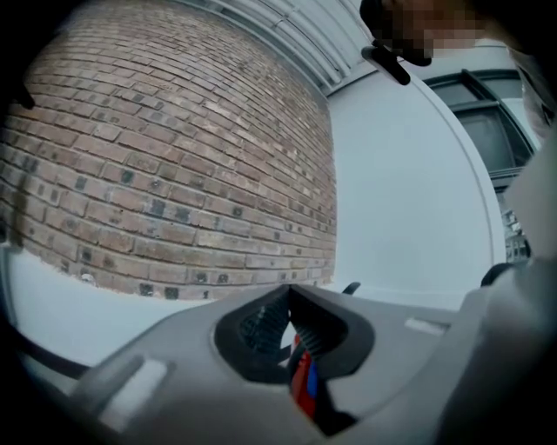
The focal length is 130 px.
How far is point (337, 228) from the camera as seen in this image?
0.941m

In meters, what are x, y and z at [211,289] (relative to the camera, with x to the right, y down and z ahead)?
(-0.223, 0.223, 0.356)

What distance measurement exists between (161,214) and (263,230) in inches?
13.77

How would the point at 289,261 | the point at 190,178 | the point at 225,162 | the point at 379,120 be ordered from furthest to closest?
the point at 379,120
the point at 289,261
the point at 225,162
the point at 190,178

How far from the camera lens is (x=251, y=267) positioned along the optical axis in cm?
45.9

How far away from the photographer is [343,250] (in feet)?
2.841

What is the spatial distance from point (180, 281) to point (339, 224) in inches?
38.16

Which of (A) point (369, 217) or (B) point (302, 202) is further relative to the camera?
(A) point (369, 217)

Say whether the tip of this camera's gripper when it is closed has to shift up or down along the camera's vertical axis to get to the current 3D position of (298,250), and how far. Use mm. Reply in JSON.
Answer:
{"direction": "down", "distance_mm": 102}

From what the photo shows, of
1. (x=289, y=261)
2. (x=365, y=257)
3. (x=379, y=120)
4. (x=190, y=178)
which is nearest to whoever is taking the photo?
(x=190, y=178)

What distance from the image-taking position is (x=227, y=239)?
415 mm

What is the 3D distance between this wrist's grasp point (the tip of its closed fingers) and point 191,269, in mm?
363

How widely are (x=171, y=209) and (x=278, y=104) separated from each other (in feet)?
2.690

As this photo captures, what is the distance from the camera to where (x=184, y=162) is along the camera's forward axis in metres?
0.337

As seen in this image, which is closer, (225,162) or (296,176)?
(225,162)

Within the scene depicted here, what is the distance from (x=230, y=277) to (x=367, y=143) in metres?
1.306

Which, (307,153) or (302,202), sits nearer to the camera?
(302,202)

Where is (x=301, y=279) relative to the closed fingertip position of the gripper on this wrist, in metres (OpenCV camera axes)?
(0.090, 0.253, 0.523)

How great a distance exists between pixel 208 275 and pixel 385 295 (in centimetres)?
91.4

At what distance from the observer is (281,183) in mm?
608

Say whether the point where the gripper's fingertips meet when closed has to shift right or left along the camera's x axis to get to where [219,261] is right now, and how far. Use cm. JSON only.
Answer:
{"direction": "left", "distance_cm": 21.0}

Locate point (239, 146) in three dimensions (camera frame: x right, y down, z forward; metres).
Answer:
(-0.172, -0.296, 0.473)

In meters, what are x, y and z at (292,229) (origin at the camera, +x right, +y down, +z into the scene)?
(0.050, 0.049, 0.625)

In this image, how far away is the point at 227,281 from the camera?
39.5cm

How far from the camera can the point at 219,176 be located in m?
0.415

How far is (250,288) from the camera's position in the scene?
1.457ft

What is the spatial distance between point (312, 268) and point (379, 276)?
1.398ft
